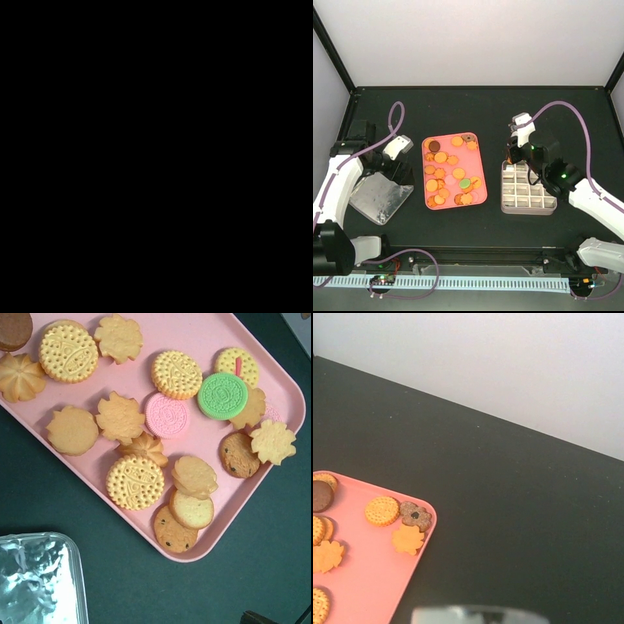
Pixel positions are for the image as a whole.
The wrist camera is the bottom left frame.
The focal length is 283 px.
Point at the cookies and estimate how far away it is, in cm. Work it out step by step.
Pixel: (135, 482)
Edges: (106, 482), (164, 482)
Size in the image = 164 - 106 = 58 px
Real size ≈ 4.7 cm
Distance = focal length · real size / size in the image = 283 · 4.7 / 58 = 22.9 cm
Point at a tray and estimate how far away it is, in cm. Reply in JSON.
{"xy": [178, 332], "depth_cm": 27.0}
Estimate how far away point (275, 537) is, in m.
0.28
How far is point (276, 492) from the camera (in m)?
0.28
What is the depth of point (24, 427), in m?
0.23
